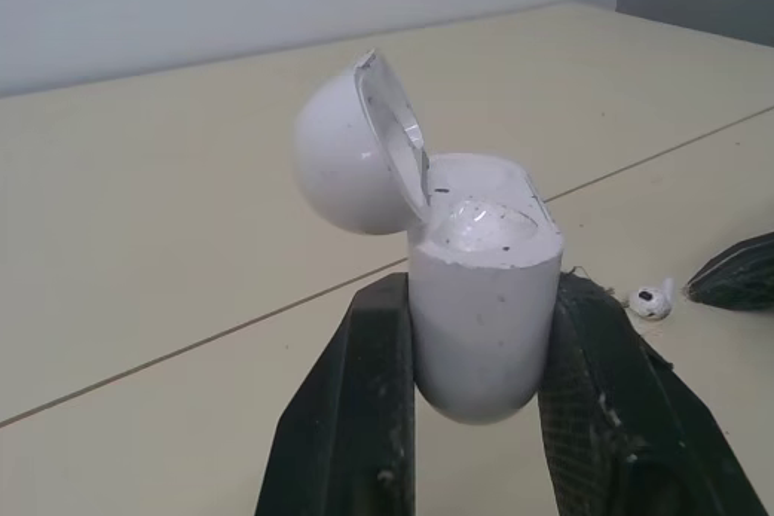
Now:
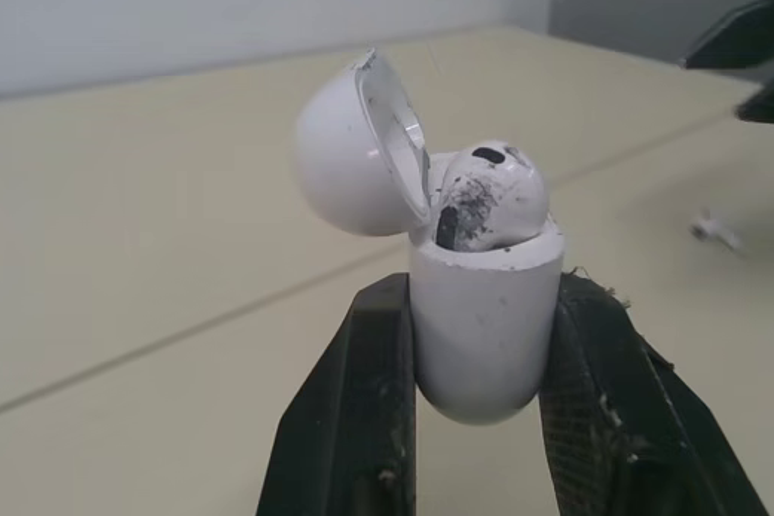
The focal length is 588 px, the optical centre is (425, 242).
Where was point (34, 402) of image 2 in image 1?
[229, 344]
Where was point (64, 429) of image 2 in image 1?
[259, 367]
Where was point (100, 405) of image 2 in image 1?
[284, 349]
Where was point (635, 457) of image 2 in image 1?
on the gripper
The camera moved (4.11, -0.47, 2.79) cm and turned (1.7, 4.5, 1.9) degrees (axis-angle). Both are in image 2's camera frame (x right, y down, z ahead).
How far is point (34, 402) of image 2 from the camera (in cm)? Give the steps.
Match in image 1: (229, 344)
Lens distortion: small
Corrected for the turn = (229, 344) rotated by (-1.7, -4.5, -1.9) degrees = (179, 373)
Parallax in x = 179 - 34 = 145 px
Pixels from centre = 179 - 425 = -246 px
Depth = (focal length · move right - pixels from centre · move ahead) / parallax = (588 · 4.11 - (-246) · 2.79) / 145 = (2416.68 - (-686.34)) / 145 = 3103.02 / 145 = 21.4 cm
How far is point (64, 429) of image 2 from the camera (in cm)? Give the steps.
Match in image 1: (259, 367)
Lens distortion: small
Corrected for the turn = (259, 367) rotated by (-1.7, -4.5, -1.9) degrees = (211, 395)
Parallax in x = 211 - 64 = 147 px
Pixels from centre = 211 - 425 = -214 px
Depth = (focal length · move right - pixels from centre · move ahead) / parallax = (588 · 4.11 - (-214) · 2.79) / 147 = (2416.68 - (-597.06)) / 147 = 3013.74 / 147 = 20.5 cm
